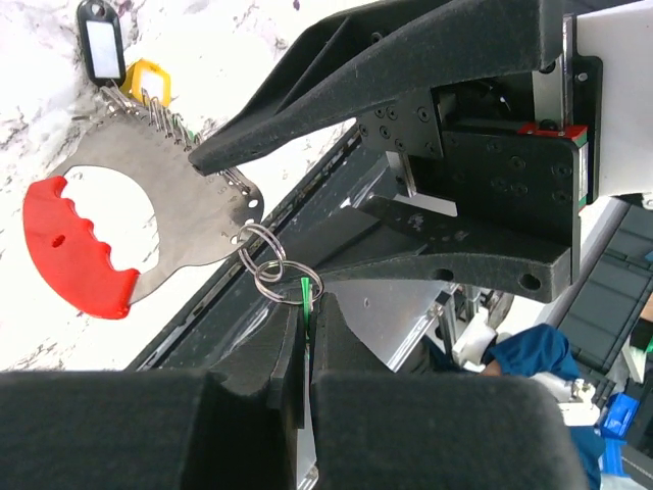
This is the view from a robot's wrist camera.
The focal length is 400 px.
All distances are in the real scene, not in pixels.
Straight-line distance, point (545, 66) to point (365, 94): 2 inches.
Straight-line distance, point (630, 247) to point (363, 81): 112 inches.
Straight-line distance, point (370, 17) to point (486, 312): 44 inches.
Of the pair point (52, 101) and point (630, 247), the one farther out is point (630, 247).
